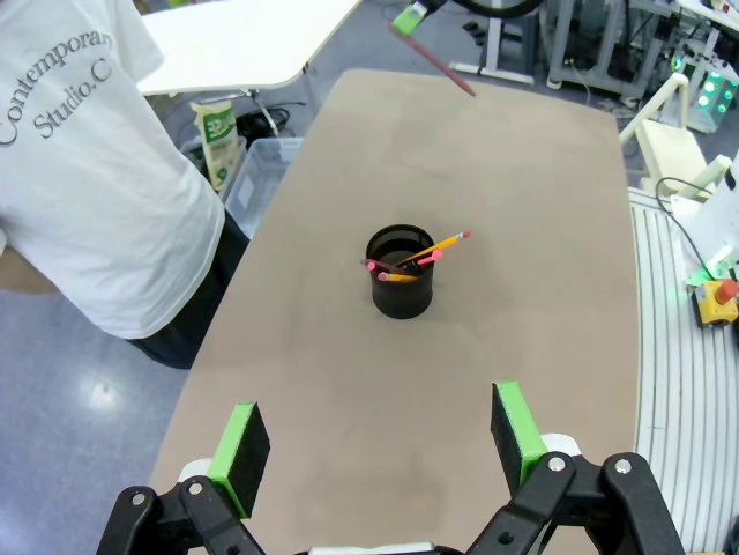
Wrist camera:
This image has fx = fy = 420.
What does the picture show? A black cup holding pencils stands on a tan table between two green-padded gripper fingers, with a person in a white T-shirt standing to the left.
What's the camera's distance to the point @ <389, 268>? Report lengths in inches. 18.5 inches
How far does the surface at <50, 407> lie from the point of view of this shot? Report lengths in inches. 58.8 inches
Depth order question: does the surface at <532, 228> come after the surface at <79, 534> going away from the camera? No
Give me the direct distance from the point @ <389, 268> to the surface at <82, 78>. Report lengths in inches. 19.1 inches
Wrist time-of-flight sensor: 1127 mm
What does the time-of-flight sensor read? The wrist time-of-flight sensor reads 1127 mm.
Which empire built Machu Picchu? The Inca Empire
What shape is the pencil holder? A cylinder, open at the top
